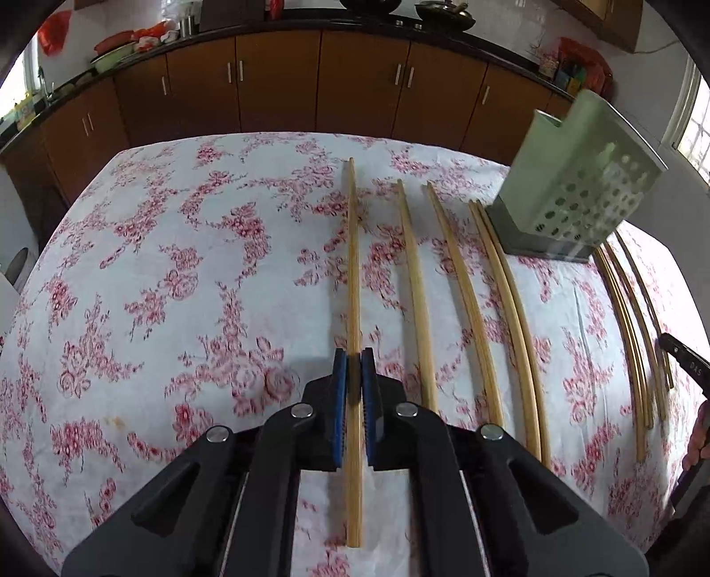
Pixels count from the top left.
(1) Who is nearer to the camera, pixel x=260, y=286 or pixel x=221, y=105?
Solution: pixel x=260, y=286
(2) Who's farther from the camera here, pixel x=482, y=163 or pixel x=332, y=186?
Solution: pixel x=482, y=163
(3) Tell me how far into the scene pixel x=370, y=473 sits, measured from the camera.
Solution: around 4.0 inches
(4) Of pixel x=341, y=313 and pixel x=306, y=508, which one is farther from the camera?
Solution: pixel x=341, y=313
